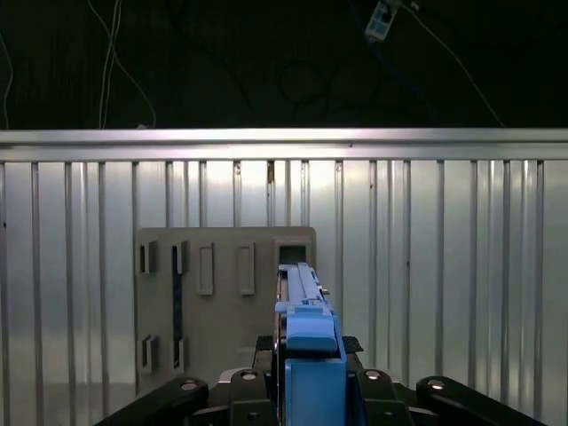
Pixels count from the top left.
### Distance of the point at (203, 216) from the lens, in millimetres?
Estimated at 417 millimetres.

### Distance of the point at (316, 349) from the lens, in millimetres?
Estimated at 124 millimetres.

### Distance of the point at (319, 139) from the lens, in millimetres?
Estimated at 413 millimetres.

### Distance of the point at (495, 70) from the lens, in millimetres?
Estimated at 1248 millimetres.

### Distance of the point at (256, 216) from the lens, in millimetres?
Estimated at 415 millimetres.

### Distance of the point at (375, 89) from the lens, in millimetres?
Estimated at 1246 millimetres.

